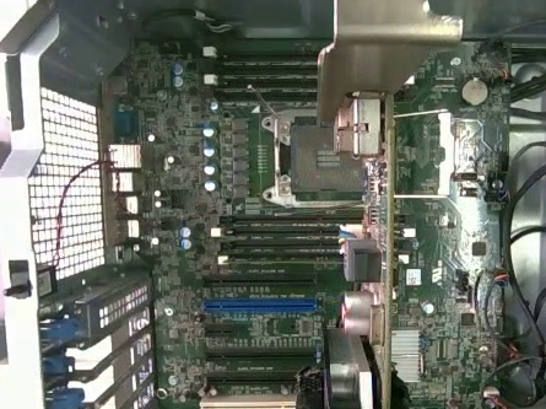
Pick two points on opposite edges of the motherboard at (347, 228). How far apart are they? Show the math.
Real span ≈ 29.1 cm
Endpoints: (129, 242), (496, 219)
Span in pixels = √((496 − 129)² + (242 − 219)²) = 368 px
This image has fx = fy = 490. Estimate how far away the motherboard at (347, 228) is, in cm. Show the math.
Distance from the camera = focal length × real span / span in pixels = 490 × 29.1 / 368 = 38.7 cm
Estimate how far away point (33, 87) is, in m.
0.240
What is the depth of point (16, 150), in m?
0.243
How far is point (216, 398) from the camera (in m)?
0.392
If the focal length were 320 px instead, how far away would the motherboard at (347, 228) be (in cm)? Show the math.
Distance from the camera = focal length × real span / span in pixels = 320 × 29.1 / 368 = 25.3 cm
